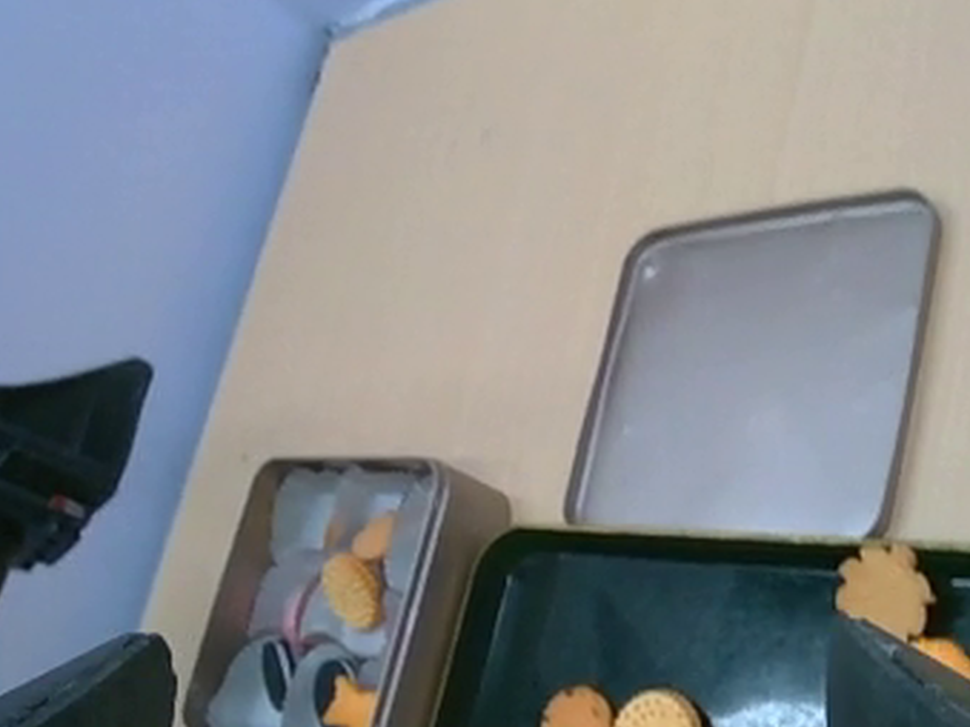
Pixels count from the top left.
Would reaching the grey lid require the gripper fingertips to move farther than 70 cm in a straight line? Return a boolean.
False
Which 3D move takes the grey lid at 748,407 to the black tray at 722,622, stated as camera left/right, up/down and forward/back distances? (in cm) Positive means right and up and forward.
-1.9, -10.3, -4.0
